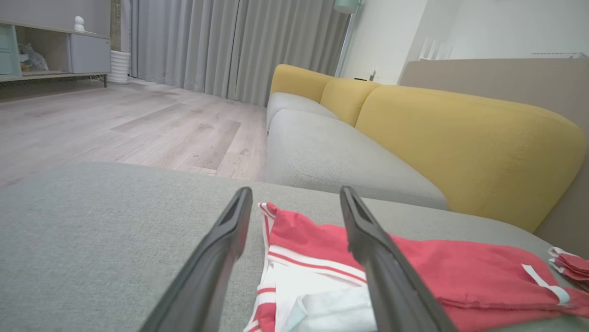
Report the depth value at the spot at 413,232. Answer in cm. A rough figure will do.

37 cm

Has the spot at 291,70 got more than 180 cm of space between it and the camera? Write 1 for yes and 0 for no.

1

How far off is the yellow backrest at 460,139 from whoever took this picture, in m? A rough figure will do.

0.79 m

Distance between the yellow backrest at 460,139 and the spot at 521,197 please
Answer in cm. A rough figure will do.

26 cm

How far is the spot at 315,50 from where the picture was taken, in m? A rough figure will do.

3.32 m

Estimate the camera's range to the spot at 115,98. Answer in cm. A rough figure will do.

200 cm

